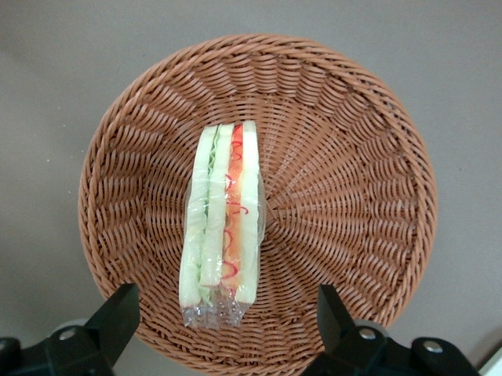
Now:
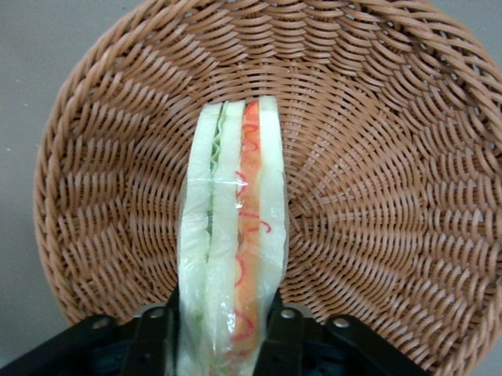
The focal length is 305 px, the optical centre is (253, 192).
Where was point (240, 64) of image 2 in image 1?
[231, 97]
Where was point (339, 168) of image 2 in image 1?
[304, 171]
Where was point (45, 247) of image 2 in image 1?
[86, 231]
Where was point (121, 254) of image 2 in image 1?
[138, 241]
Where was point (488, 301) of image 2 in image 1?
[407, 263]
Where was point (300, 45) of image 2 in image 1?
[273, 85]
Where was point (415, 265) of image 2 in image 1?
[363, 245]
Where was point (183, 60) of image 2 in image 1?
[190, 95]
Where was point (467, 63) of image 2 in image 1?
[383, 101]
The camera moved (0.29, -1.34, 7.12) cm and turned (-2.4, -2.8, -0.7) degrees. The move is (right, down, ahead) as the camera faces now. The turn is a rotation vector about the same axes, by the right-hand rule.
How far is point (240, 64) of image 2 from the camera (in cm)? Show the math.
Match in image 1: (231, 97)
Lens distortion: small
Without the rotation = (231, 97) rotated by (2.4, 2.8, 0.7) degrees = (247, 83)
Disparity in y = 83 − 64 = 19 px
Pixels from centre = 83 − 192 = -109 px
Depth = (focal length × move down − pixels from centre × move ahead) ÷ disparity = (305 × (-1.34) − (-109) × 7.12) ÷ 19 = (-408.7 − (-776.08)) ÷ 19 = 367.38 ÷ 19 = 19.3 cm
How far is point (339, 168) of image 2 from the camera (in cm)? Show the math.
Match in image 1: (304, 171)
Lens distortion: small
Without the rotation = (304, 171) rotated by (2.4, 2.8, 0.7) degrees = (320, 159)
Disparity in x = 320 − 339 = -19 px
Pixels from centre = 320 − 253 = 67 px
Depth = (focal length × move right − pixels from centre × move ahead) ÷ disparity = (305 × 0.29 − 67 × 7.12) ÷ (-19) = (88.45 − 477.04) ÷ (-19) = -388.59 ÷ (-19) = 20.5 cm
